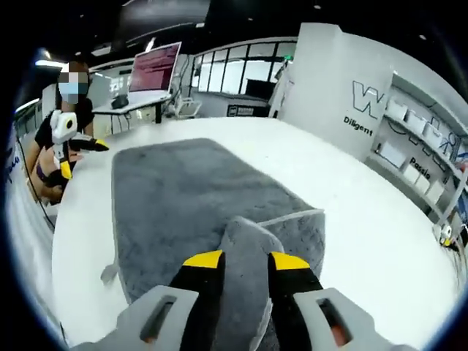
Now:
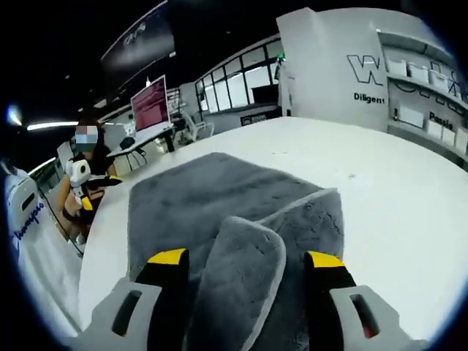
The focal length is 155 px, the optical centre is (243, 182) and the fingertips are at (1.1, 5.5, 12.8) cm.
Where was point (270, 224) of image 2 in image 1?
[269, 228]
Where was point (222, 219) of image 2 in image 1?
[229, 217]
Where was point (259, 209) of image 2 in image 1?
[256, 212]
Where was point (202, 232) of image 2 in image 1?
[201, 225]
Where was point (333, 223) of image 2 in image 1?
[320, 238]
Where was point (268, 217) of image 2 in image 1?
[266, 222]
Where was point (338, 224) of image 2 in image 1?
[322, 239]
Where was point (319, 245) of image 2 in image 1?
[307, 254]
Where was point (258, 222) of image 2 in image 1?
[261, 226]
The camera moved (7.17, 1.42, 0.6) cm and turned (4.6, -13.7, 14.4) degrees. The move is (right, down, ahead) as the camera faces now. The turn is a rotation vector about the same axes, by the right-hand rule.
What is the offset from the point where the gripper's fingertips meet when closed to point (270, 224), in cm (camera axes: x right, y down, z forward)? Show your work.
In image 1: (269, 228)
Lens distortion: small
Corrected for the turn = (269, 228) rotated by (-4.6, 13.7, -14.4) degrees = (324, 232)
Shift in x = 324 − 270 = 54 px
Pixels from centre = 324 − 243 = 81 px
Depth = (focal length × move right − pixels from centre × move ahead) / shift = (155 × 7.17 − 81 × 0.6) / 54 = (1111.35 − 48.6) / 54 = 1062.75 / 54 = 19.7 cm
Right of the camera ≈ 3.6 cm
Down from the camera ≈ 5.5 cm
Offset = (right, down, depth) − fingertips = (3.6, 5.5, 19.7) − (1.1, 5.5, 12.8) = (2.5, 0.0, 6.9) cm
Is that point where the fingertips would close? no
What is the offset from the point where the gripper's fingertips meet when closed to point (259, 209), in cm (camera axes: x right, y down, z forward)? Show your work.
In image 1: (256, 212)
Lens distortion: small
Corrected for the turn = (256, 212) rotated by (-4.6, 13.7, -14.4) degrees = (305, 218)
Shift in x = 305 − 259 = 46 px
Pixels from centre = 305 − 243 = 62 px
Depth = (focal length × move right − pixels from centre × move ahead) / shift = (155 × 7.17 − 62 × 0.6) / 46 = (1111.35 − 37.2) / 46 = 1074.15 / 46 = 23.4 cm
Right of the camera = (x − centre x) × depth / focal length = (259 − 243) × 23.4 / 155 = 2.4 cm
Down from the camera = (y − centre y) × depth / focal length = (209 − 182) × 23.4 / 155 = 4.1 cm
Offset = (right, down, depth) − fingertips = (2.4, 4.1, 23.4) − (1.1, 5.5, 12.8) = (1.3, -1.4, 10.6) cm
Is that point where the fingertips would close? no
